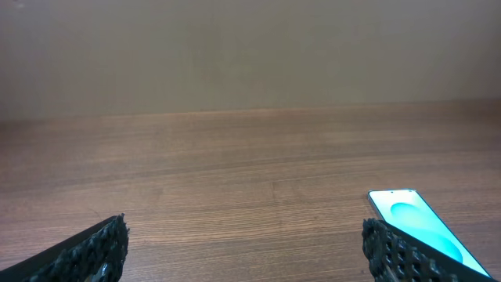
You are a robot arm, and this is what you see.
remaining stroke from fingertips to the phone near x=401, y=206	19.1 cm
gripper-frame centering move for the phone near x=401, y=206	19.9 cm to the right, 15.0 cm down
